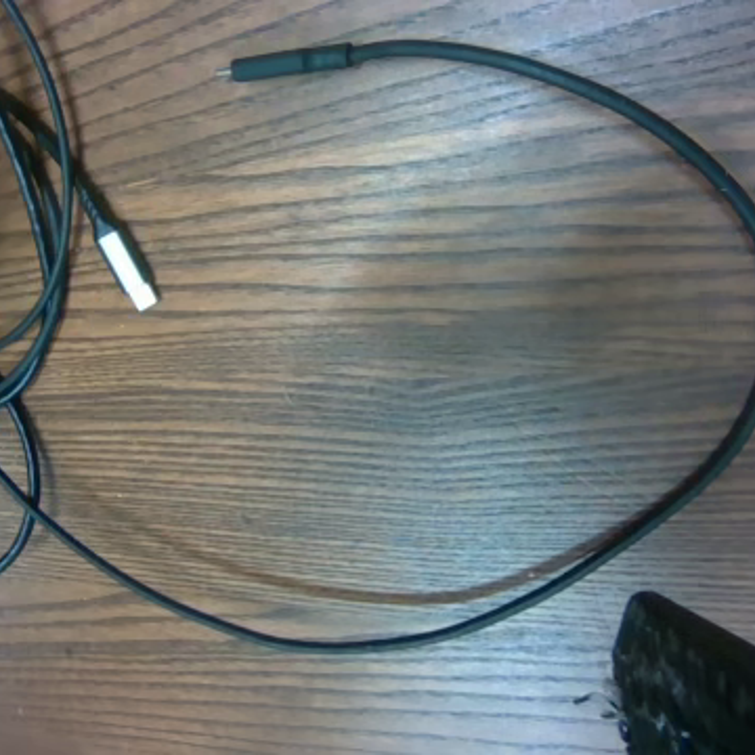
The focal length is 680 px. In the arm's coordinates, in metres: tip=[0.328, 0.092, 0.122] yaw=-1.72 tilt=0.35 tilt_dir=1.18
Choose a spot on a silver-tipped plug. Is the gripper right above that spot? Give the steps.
Silver-tipped plug: pixel (122, 267)
Where the gripper would land: (434, 354)
Error right in the picture ~ -0.108 m
Error up in the picture ~ 0.020 m
Picture right, in the arm's axes = (cos(yaw), sin(yaw)) = (cos(-1.72), sin(-1.72)) = (-0.149, -0.989)
Picture up, in the arm's axes = (-sin(yaw), cos(yaw)) = (0.989, -0.149)
Move = error right * picture right + error up * picture up = -0.108 * (-0.149, -0.989) + 0.020 * (0.989, -0.149) = (0.036, 0.104) m
Goal = tip + move = (0.328, 0.092) + (0.036, 0.104) = (0.364, 0.196) m
Distance to move = sqrt(0.036**2 + 0.104**2) = 0.110 m
Lined up (within 0.02 m)? 0.110 >= 0.02, so no
